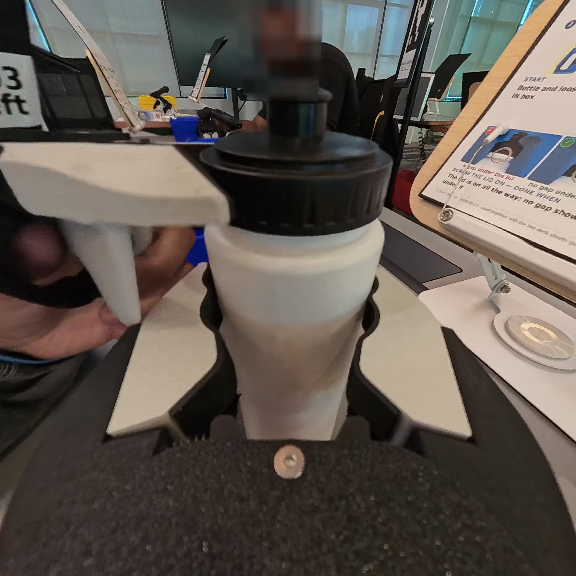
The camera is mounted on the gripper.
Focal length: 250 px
Q: I'd like to know how much farther the spot at pixel (559, 37) is than the spot at pixel (26, 316) from where the camera is.
A: Roughly 82 mm.
Q: How far back from the lens is the spot at pixel (177, 461)?
A: Somewhere near 50 mm.
Q: Estimate depth: the spot at pixel (20, 184).
A: Roughly 63 mm.
Q: What's the distance to the spot at pixel (562, 343) from the camera position?
A: The camera is 273 mm from the spot at pixel (562, 343).
